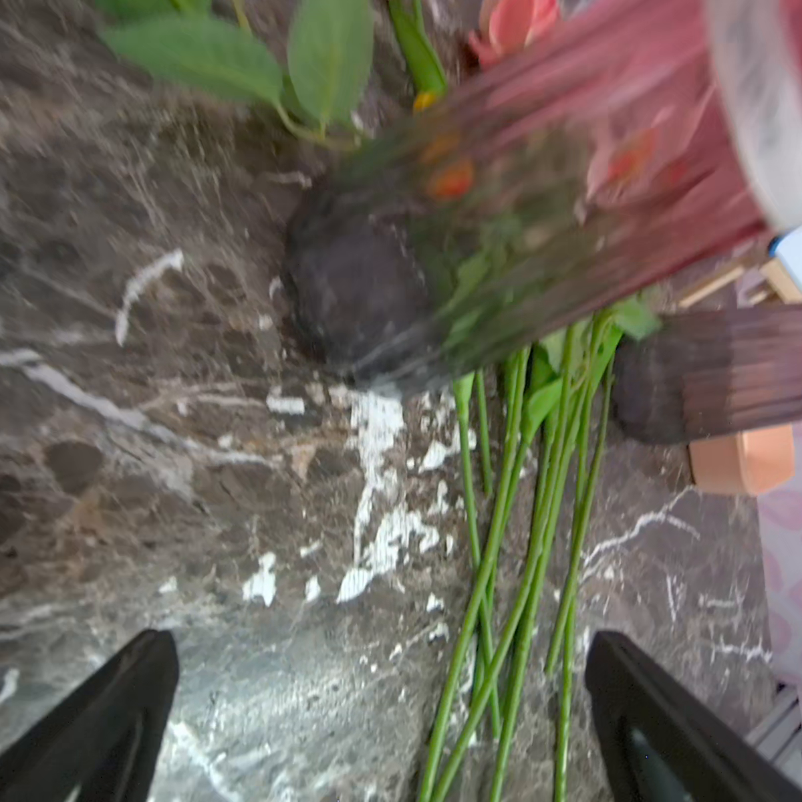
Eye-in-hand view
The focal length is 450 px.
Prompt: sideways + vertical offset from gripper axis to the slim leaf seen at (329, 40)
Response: You'd move 0.7 inches to the left and 4.9 inches up.

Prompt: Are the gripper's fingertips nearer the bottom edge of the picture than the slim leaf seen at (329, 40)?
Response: Yes.

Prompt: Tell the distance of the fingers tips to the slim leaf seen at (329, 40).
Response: I'd put it at 7.5 inches.

